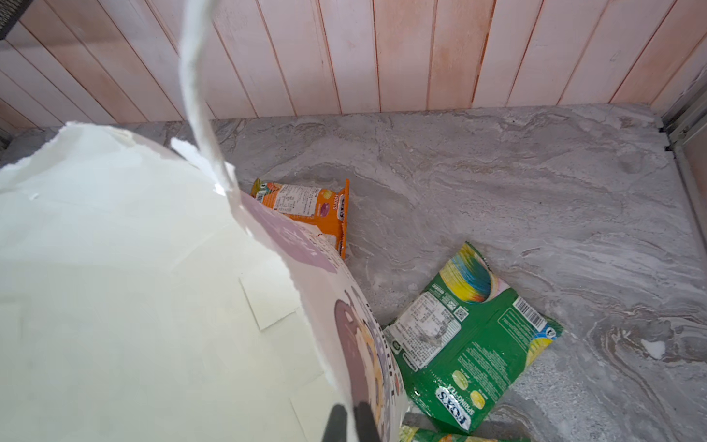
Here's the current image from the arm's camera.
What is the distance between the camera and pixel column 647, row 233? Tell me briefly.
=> The depth of pixel column 647, row 233 is 39.0 centimeters.
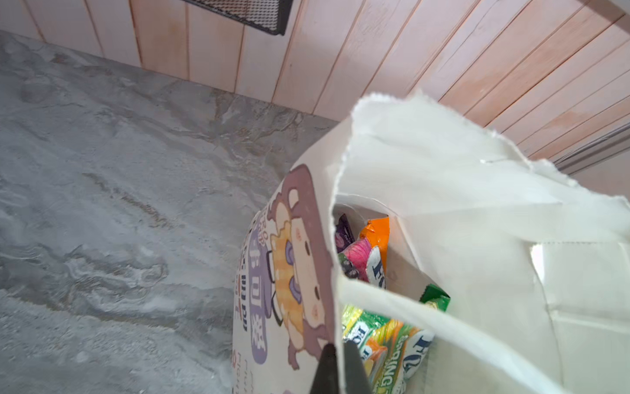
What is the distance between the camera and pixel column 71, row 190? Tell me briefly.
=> The depth of pixel column 71, row 190 is 38.8 centimeters.
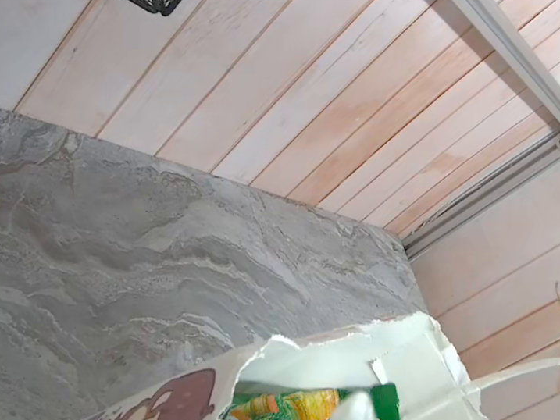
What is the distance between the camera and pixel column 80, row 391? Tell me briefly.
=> The depth of pixel column 80, row 391 is 43.8 centimeters.
